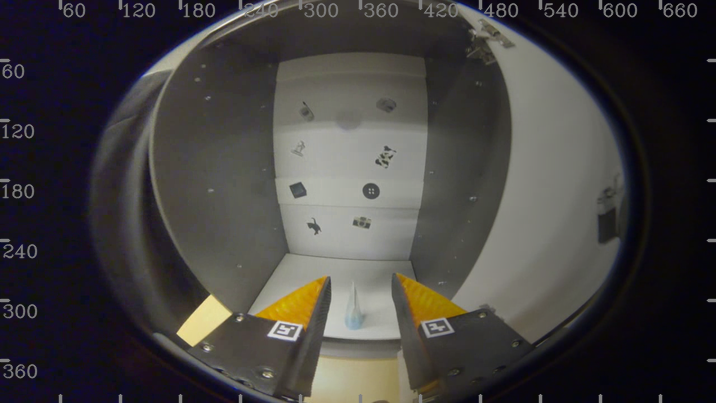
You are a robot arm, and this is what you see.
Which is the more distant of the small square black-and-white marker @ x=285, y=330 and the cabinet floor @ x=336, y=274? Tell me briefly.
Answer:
The cabinet floor is further away.
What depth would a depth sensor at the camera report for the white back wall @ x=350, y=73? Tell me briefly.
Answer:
Roughly 30.5 centimeters from the viewpoint.
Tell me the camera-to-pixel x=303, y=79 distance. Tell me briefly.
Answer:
That's 31.2 centimeters.
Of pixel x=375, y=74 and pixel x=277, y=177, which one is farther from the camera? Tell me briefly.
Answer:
Pixel x=277, y=177, I'd say.
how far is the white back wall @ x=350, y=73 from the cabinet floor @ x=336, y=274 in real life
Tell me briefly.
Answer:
54.1 centimeters
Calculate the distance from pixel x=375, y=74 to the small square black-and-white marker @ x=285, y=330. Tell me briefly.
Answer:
Around 48.4 centimeters, point to point.
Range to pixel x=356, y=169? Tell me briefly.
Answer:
The camera is 39.5 centimeters from pixel x=356, y=169.
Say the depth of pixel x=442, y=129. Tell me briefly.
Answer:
About 26.7 centimeters from the camera.
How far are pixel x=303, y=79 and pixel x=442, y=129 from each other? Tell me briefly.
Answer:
The distance is about 34.5 centimeters.
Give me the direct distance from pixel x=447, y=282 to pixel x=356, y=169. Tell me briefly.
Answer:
Roughly 30.8 centimeters.
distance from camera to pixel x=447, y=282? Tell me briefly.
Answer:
I'd estimate 22.2 centimeters.
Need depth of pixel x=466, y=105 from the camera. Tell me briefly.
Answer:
Depth: 17.2 centimeters.
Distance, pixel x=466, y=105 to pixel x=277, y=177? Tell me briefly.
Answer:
Roughly 42.1 centimeters.
